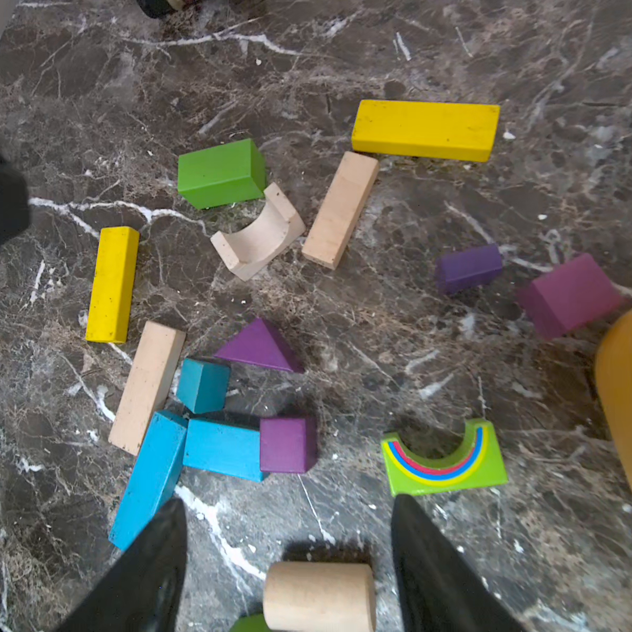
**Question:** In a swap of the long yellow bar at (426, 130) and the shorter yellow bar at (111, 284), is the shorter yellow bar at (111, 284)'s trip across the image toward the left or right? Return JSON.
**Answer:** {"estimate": "right"}

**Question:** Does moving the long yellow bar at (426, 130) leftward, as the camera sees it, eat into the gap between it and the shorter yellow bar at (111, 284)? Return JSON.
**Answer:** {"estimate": "yes"}

